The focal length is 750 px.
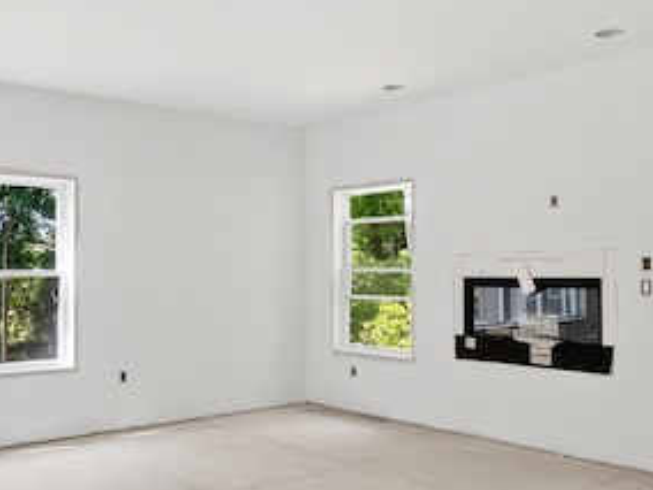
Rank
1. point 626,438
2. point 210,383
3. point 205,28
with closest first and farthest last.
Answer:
point 205,28 < point 626,438 < point 210,383

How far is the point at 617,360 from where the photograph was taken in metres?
5.47

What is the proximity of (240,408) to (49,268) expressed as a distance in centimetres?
227

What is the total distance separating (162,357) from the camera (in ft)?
21.0

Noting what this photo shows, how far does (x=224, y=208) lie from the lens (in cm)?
695

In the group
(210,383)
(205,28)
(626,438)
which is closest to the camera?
(205,28)

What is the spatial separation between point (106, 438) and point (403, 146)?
141 inches

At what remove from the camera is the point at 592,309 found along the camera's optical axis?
5602 millimetres

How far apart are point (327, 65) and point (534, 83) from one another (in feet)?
5.36

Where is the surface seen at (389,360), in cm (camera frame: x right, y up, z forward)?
(54, -104, 685)

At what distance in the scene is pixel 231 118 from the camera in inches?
277

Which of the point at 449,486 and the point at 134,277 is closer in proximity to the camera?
the point at 449,486

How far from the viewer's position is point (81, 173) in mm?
5902

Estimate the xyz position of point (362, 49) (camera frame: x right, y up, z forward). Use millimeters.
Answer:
(205, 1270, 5058)

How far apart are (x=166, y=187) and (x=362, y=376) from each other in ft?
8.23

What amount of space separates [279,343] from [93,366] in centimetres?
206

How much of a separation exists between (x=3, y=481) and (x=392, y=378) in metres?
3.53

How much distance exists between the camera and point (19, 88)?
5.56 metres

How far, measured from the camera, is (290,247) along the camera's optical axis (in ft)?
24.8

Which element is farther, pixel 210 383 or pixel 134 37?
pixel 210 383

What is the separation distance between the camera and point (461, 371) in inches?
249

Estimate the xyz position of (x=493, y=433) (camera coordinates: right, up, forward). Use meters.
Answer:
(1.28, -1.50, 6.11)
